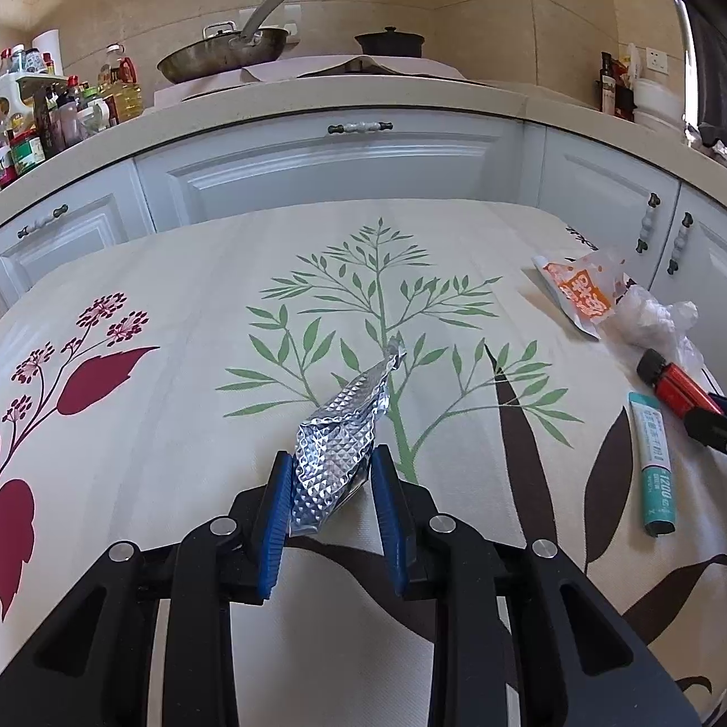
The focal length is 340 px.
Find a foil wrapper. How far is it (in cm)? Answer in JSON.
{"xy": [334, 443], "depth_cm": 12.0}
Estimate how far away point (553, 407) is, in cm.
14.7
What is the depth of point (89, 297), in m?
0.292
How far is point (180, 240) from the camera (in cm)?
35.3
